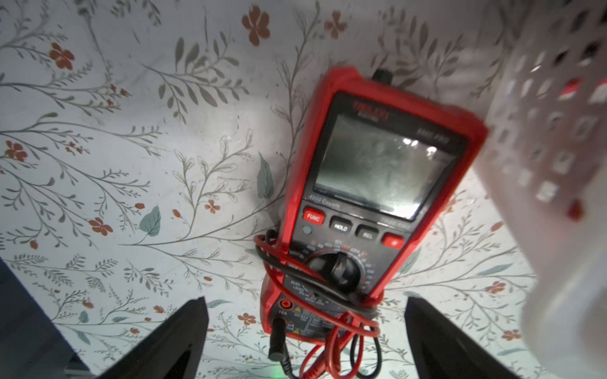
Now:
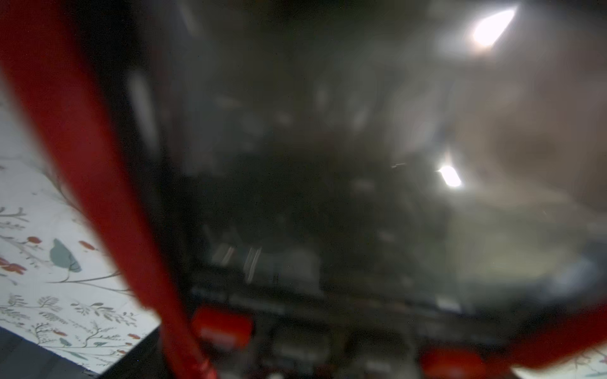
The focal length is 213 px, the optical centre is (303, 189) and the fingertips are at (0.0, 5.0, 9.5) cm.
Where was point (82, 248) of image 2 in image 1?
[171, 215]
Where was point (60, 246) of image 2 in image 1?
[156, 212]
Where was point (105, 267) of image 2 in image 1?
[178, 232]
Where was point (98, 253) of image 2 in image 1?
[181, 220]
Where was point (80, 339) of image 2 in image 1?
[103, 312]
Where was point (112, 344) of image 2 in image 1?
[131, 319]
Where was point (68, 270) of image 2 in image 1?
[147, 234]
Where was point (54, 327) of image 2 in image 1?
[88, 296]
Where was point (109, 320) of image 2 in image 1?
[147, 289]
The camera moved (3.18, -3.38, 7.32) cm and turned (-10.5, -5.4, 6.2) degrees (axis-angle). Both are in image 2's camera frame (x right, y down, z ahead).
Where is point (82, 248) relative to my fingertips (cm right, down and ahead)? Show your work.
In image 1: (171, 215)
Lens distortion: small
With the camera's turn undone = (171, 215) rotated by (10.5, 5.4, -6.2) degrees = (200, 188)
Disparity in x = 200 - 82 = 118 px
Pixels from centre = 200 - 303 = -103 px
Depth = (focal length * move right - pixels from centre * move ahead) / disparity = (213 * 3.18 - (-103) * 7.32) / 118 = (677.34 - (-753.96)) / 118 = 1431.3 / 118 = 12.1 cm
Right of the camera: about -12.6 cm
Down from the camera: about 3.2 cm
Offset = (right, down, depth) - fingertips = (-12.6, 3.2, 12.1) - (0.0, 5.0, 9.5) = (-12.6, -1.8, 2.6) cm
Between the fingers? no
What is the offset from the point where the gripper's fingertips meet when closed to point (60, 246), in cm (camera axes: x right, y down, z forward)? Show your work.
In image 1: (156, 212)
Lens distortion: small
With the camera's turn undone = (156, 212) rotated by (10.5, 5.4, -6.2) degrees = (186, 186)
Disparity in x = 186 - 60 = 126 px
Pixels from centre = 186 - 303 = -117 px
Depth = (focal length * move right - pixels from centre * move ahead) / disparity = (213 * 3.18 - (-117) * 7.32) / 126 = (677.34 - (-856.44)) / 126 = 1533.78 / 126 = 12.2 cm
Right of the camera: about -13.9 cm
Down from the camera: about 3.0 cm
Offset = (right, down, depth) - fingertips = (-13.9, 3.0, 12.2) - (0.0, 5.0, 9.5) = (-13.9, -2.0, 2.7) cm
Between the fingers? no
